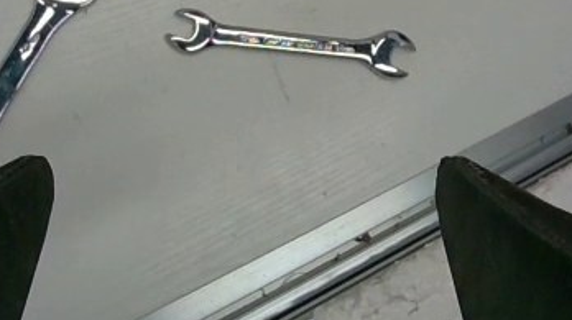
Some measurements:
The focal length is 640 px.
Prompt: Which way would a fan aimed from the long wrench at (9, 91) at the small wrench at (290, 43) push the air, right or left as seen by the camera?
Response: right

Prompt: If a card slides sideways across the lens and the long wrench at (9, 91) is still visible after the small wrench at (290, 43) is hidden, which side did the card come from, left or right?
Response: right

